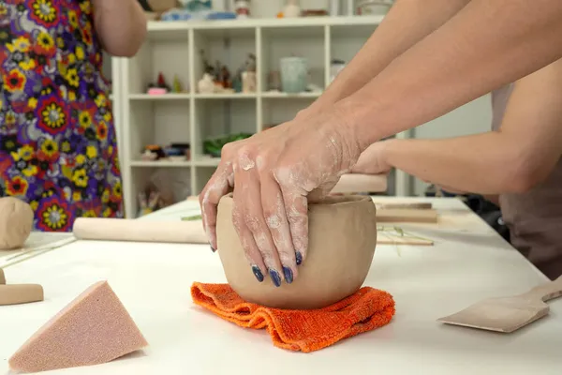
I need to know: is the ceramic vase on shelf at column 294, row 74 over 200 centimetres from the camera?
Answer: yes
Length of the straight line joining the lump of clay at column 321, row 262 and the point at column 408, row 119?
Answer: about 18.5 centimetres
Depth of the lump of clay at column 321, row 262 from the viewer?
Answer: about 98.3 centimetres
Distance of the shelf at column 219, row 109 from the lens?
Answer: about 390.6 centimetres
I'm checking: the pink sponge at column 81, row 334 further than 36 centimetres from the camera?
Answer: yes
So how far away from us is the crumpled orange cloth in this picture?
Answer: about 95.3 centimetres
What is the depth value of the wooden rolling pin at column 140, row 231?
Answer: about 136.8 centimetres
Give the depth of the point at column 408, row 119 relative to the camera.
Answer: about 96.9 centimetres
